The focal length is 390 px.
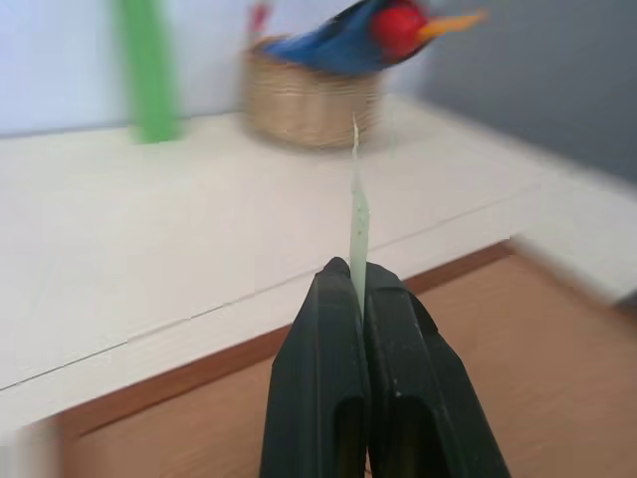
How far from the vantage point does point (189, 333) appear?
277 millimetres

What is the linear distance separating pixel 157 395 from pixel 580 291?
0.339m

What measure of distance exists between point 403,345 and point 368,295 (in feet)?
0.045

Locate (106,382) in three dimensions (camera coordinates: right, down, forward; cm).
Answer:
(-12.9, 8.6, 23.6)

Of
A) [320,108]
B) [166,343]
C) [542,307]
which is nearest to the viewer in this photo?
[166,343]

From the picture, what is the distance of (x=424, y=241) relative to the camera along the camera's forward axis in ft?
1.318

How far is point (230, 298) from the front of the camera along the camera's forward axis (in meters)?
0.311

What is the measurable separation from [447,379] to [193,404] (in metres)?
0.194

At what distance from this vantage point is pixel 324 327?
0.066m

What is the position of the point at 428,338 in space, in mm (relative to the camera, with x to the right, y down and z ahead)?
(19, 17, 69)

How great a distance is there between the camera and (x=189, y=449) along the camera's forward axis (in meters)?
0.198

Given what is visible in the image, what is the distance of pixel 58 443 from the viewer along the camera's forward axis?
19.7 centimetres

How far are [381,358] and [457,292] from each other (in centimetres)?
27.5

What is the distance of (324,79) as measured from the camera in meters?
0.497

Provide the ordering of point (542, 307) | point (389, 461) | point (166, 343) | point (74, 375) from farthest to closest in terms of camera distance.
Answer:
point (542, 307) > point (166, 343) > point (74, 375) > point (389, 461)

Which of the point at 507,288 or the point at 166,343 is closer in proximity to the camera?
the point at 166,343

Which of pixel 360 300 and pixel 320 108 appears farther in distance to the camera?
pixel 320 108

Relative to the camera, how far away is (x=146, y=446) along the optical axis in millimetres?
197

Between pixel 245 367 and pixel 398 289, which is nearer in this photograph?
pixel 398 289

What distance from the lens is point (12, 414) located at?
8.44 inches

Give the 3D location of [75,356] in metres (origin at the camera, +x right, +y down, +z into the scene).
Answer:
(-0.160, 0.075, 0.254)

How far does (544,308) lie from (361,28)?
325mm

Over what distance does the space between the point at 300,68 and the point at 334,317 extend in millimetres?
479
